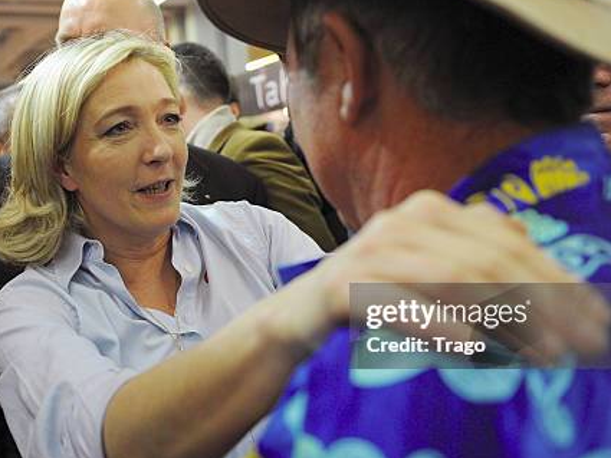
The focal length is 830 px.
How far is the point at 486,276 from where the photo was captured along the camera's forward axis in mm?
454

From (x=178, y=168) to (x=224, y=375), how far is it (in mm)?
608

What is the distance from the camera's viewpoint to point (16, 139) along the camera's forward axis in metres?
1.12

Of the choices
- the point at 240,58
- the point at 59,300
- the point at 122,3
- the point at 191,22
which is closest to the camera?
the point at 59,300

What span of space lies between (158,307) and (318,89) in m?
0.53

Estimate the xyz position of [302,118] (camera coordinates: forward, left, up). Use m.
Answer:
(0.65, 0.00, 0.09)

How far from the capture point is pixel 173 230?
1156 millimetres

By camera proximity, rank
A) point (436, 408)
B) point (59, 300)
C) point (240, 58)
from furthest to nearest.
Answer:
point (240, 58)
point (59, 300)
point (436, 408)

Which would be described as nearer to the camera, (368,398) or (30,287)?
(368,398)

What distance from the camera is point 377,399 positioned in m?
0.54

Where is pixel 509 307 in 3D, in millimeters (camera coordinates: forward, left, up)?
(526, -128, -50)

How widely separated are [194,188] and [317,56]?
0.94 metres

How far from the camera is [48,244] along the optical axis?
107 centimetres

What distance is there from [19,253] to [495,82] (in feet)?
2.34

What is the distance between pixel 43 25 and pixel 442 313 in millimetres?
2219

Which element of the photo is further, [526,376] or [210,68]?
[210,68]

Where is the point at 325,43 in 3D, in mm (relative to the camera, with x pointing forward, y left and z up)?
(619, -15, 139)

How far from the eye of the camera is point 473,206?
50 centimetres

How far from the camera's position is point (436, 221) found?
0.45 m

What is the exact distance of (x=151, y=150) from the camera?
1085 millimetres

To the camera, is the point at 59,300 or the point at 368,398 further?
the point at 59,300

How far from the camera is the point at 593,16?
556mm

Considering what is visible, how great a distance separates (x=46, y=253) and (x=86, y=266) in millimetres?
60
